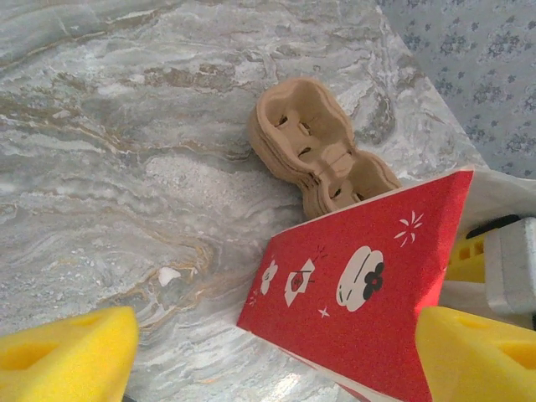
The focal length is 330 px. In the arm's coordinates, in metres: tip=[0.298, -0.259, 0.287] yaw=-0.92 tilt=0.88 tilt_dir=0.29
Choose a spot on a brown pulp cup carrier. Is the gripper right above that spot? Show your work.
Brown pulp cup carrier: pixel (300, 131)
Going straight down, the gripper lands at: (173, 323)
Offset right in the image: about 0.125 m
Offset up in the image: about 0.223 m
Image right, in the arm's axes = (cos(yaw), sin(yaw)) = (cos(-0.92), sin(-0.92)) = (0.606, -0.796)
Image up, in the arm's axes = (-sin(yaw), cos(yaw)) = (0.796, 0.606)
Move = offset right * image right + offset up * image up = 0.125 * (0.606, -0.796) + 0.223 * (0.796, 0.606) = (0.253, 0.036) m
Target = tip + move = (0.298, -0.259) + (0.253, 0.036) = (0.551, -0.223) m
Length of the move = sqrt(0.253^2 + 0.036^2) = 0.256 m
Lined up (within 0.02 m)? 0.256 >= 0.02, so no
